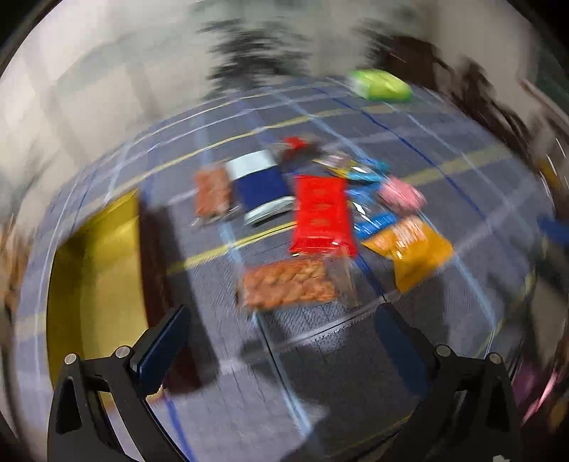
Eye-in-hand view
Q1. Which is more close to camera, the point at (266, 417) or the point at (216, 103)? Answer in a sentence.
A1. The point at (266, 417) is in front.

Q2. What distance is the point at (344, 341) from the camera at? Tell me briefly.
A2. 6.2 in or so.

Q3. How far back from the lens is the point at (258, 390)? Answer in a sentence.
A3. I'd estimate 5.6 in.

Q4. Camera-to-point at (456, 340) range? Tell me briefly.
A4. Approximately 5.4 in.

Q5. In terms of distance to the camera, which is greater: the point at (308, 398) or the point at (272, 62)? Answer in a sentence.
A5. The farther one is the point at (272, 62).

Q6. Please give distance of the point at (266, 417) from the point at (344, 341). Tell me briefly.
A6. 3.5 in or so.

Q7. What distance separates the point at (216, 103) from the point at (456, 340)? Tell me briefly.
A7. Approximately 26.2 in.

